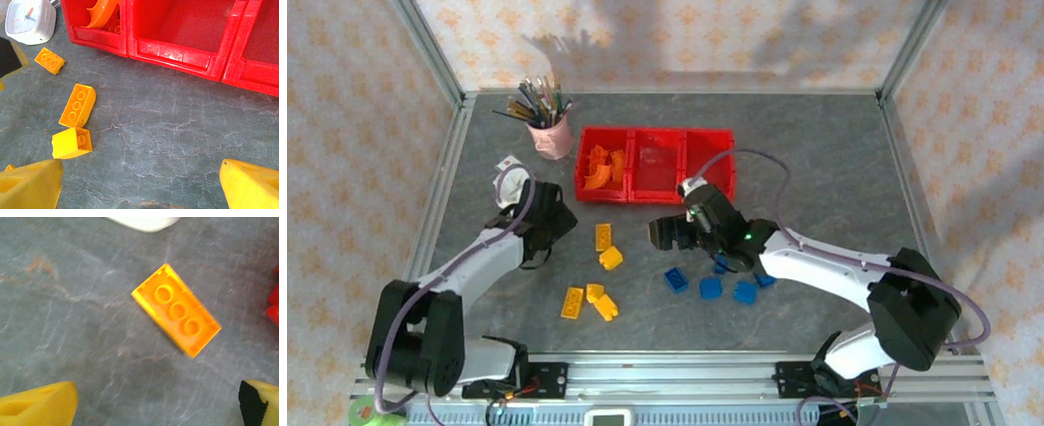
Q: Check the distance from my fingertips to the flat orange brick located at (176, 310). Give it in cm.
A: approx. 6.3 centimeters
